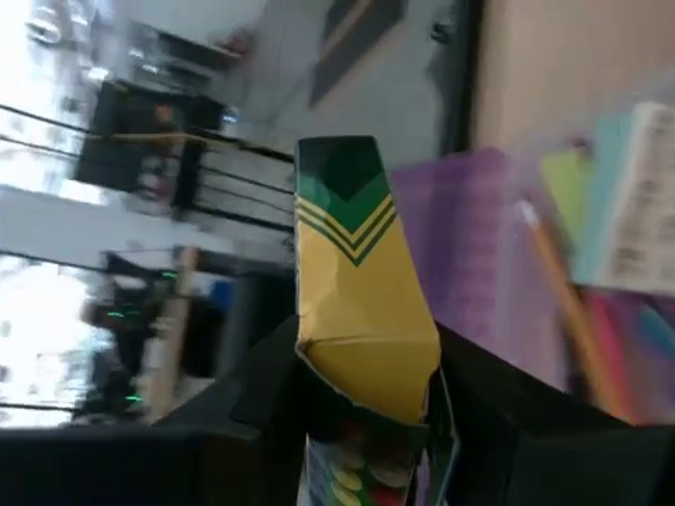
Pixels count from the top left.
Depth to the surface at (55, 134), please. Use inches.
about 122.3 inches
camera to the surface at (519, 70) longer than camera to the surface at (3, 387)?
nope
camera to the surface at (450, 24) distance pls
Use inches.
about 15.7 inches
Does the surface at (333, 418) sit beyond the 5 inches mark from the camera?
nope
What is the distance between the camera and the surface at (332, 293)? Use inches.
about 3.6 inches
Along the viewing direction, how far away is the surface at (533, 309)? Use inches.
about 9.5 inches
